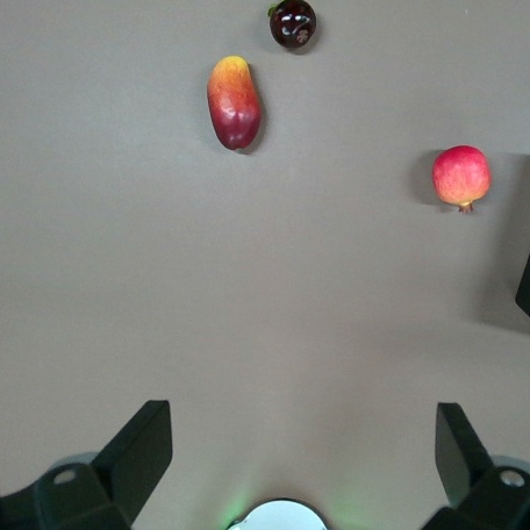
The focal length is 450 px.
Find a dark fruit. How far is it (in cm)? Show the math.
Location: (293, 23)
Edge pixels: (275, 39), (309, 4)
Span in pixels = √((309 − 275)² + (39 − 4)²) = 49 px
Actual span ≈ 6.2 cm
Distance = focal length × actual span / span in pixels = 450 × 6.2 / 49 = 56.9 cm
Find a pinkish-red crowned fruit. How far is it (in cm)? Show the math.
Location: (460, 172)
Edge pixels: (440, 199), (480, 152)
Span in pixels = √((480 − 440)² + (199 − 152)²) = 62 px
Actual span ≈ 7.7 cm
Distance = focal length × actual span / span in pixels = 450 × 7.7 / 62 = 55.9 cm
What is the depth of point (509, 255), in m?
0.658
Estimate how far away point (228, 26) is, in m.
0.623
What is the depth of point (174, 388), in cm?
70.4
